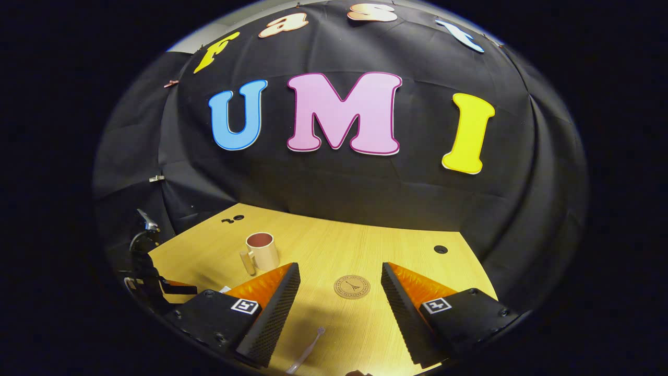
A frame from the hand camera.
How far into the scene is the point at <404, 208>, counting from the camera? Use a full sentence. In this image, the depth of the point at <404, 208> is roughly 57.0cm.
Does the camera see the point at <245, 276> from a shorter distance than the point at <373, 161>? (yes/no) Yes.
Which is the more distant of the point at <412, 87> and the point at <420, 195>? Use a full sentence. For the point at <412, 87> versus the point at <420, 195>, the deeper object is the point at <420, 195>.
